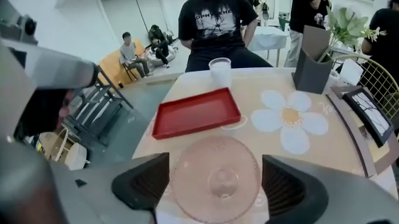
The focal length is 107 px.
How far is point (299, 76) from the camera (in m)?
0.237
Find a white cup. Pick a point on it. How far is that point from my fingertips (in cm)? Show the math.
Where the fingertips would meet: pixel (208, 151), depth: about 10.7 cm
White cup: pixel (219, 71), depth: about 25.3 cm
Ahead = object depth - fingertip depth = 25.3 - 10.7 = 14.6 cm
Right of the fingertips: about 1.9 cm
Down from the fingertips: about -12.5 cm
Straight-line distance = sqrt(ahead^2 + right^2 + down^2) = sqrt(14.6^2 + 1.9^2 + (-12.5)^2) = 19.3 cm
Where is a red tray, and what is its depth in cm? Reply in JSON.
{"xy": [196, 113], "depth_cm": 25.1}
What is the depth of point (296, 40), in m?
1.008
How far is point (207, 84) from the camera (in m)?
0.330
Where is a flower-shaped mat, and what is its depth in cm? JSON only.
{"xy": [290, 119], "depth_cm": 19.9}
